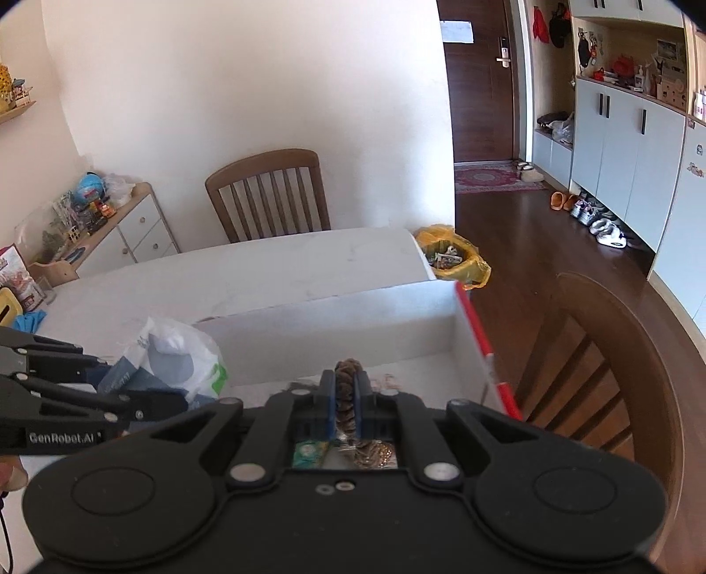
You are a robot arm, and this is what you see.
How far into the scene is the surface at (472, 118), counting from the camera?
238.4 cm or so.
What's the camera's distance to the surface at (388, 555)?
Maybe 3.7 cm.
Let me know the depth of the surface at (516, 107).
I'd say 224.4 cm.
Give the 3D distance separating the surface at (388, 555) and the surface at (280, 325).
30.0 cm
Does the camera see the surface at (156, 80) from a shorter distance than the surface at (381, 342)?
no
